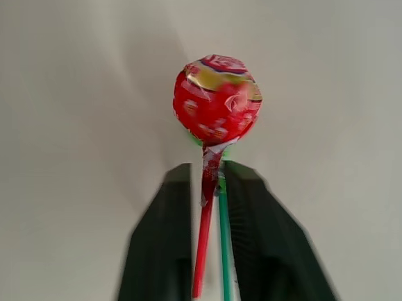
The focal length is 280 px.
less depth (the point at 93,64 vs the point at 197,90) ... point at 197,90
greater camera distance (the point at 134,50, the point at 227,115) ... point at 134,50
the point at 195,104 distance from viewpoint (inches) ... 3.4
